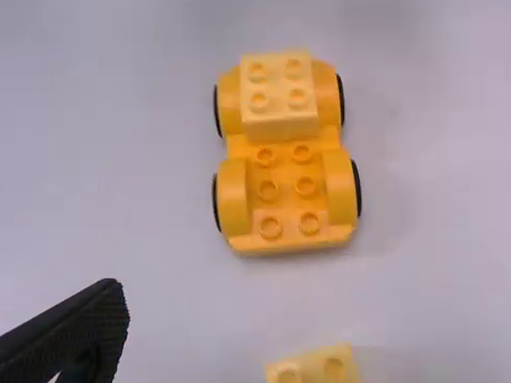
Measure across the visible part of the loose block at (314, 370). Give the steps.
Real span ≈ 3.3 cm
Edges: (266, 370), (358, 370)
Apparent span = 358 - 266 = 92 px
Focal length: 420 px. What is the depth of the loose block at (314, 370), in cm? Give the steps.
Distance = focal length * real span / apparent span = 420 * 3.3 / 92 = 15.1 cm
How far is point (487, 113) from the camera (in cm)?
22.1
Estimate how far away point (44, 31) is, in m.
0.248
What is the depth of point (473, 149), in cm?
21.0
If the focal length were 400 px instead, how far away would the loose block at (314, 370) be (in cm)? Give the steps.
Distance = focal length * real span / apparent span = 400 * 3.3 / 92 = 14.3 cm
